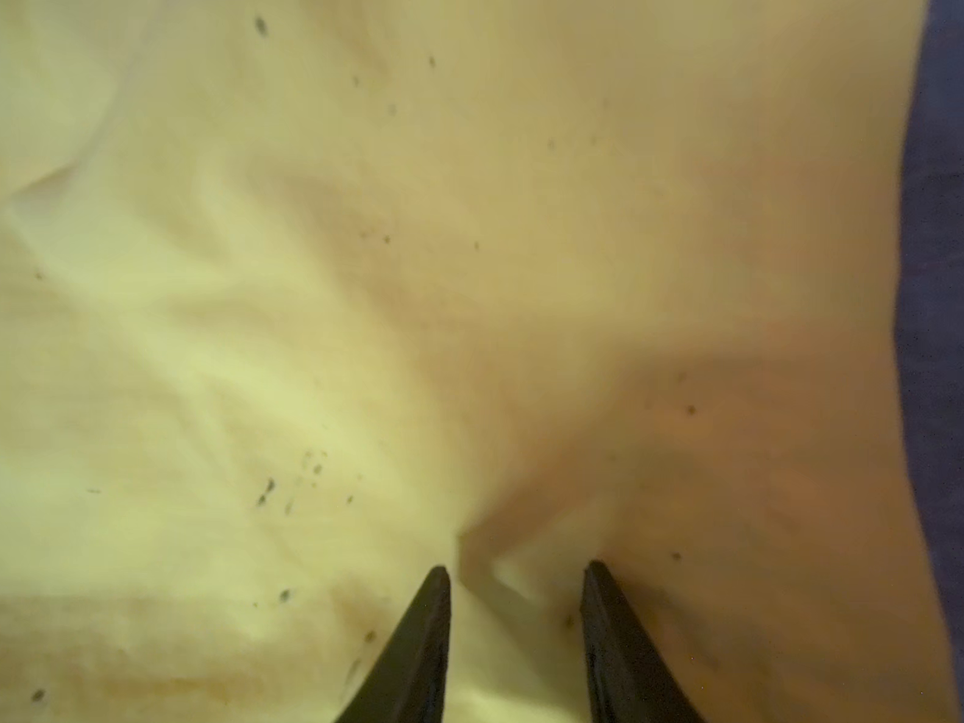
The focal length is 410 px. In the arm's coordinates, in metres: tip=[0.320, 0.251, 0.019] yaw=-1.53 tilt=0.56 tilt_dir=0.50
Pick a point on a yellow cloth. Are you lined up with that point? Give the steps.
Yellow cloth: pixel (381, 278)
Where the gripper would land: (508, 585)
Gap right in the image ≈ -0.027 m
Gap up in the image ≈ 0.068 m
Image right, in the arm's axes = (cos(yaw), sin(yaw)) = (cos(-1.53), sin(-1.53)) = (0.041, -0.999)
Image up, in the arm's axes = (-sin(yaw), cos(yaw)) = (0.999, 0.041)
Move = gap right × image right + gap up × image up = -0.027 × (0.041, -0.999) + 0.068 × (0.999, 0.041) = (0.067, 0.030) m
Goal = tip + move = (0.320, 0.251) + (0.067, 0.030) = (0.387, 0.281) m
Length of the move = √(0.067² + 0.030²) = 0.073 m
Lined up (within 0.02 m)? 0.073 ≥ 0.02, so no
